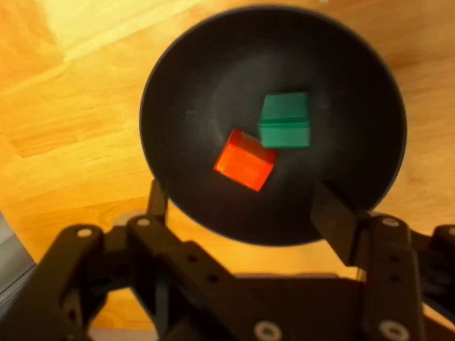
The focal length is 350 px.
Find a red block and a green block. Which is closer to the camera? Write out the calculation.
Red block: at (248, 161), depth ≈ 28.0 cm
Green block: at (286, 121), depth ≈ 23.3 cm
Depths: 23.3 < 28.0
Closer to the camera: green block
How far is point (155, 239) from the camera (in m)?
0.109
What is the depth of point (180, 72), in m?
0.255
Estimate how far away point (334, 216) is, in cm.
14.4
